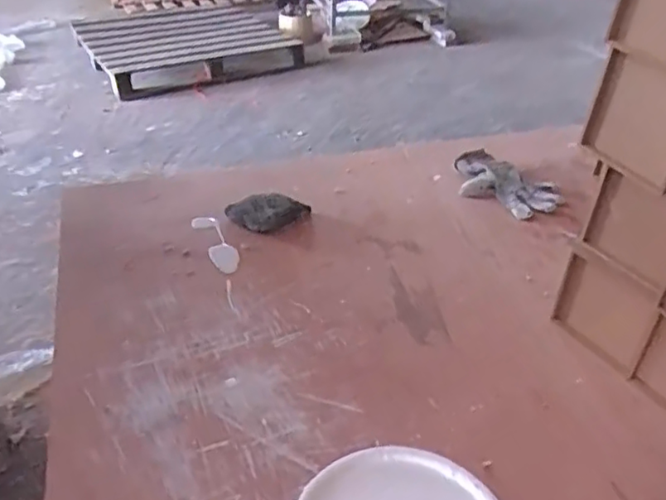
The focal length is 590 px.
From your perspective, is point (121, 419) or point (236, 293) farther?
point (236, 293)

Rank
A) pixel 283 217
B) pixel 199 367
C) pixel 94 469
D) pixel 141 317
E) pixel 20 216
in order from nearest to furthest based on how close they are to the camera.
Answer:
pixel 94 469 < pixel 199 367 < pixel 141 317 < pixel 283 217 < pixel 20 216

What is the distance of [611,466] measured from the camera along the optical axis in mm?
576

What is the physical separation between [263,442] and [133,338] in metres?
0.211

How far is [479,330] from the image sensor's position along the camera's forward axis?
0.724 m

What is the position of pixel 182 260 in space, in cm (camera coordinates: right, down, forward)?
(-20.4, 1.4, 80.2)

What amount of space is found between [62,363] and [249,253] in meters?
0.273

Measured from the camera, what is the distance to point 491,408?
628 mm

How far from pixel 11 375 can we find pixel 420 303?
1205 mm

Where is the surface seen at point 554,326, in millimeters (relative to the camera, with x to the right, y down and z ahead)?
(275, 95, 735)

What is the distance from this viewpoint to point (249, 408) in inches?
24.04

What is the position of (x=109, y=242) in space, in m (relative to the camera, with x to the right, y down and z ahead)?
(-0.319, -0.010, 0.845)

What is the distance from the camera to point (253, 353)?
2.199 feet

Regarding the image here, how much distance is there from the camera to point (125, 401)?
61.3cm

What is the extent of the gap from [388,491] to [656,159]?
0.423 metres

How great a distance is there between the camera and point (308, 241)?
848 mm

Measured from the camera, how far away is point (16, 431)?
1377 millimetres

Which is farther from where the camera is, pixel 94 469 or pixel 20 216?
pixel 20 216

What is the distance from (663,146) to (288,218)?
1.599 ft

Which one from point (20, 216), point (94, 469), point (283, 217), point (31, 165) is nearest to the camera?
point (94, 469)

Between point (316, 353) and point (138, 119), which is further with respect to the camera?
point (138, 119)

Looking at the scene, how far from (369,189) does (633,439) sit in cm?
54.1

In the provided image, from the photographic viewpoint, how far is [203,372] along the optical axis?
0.642 metres
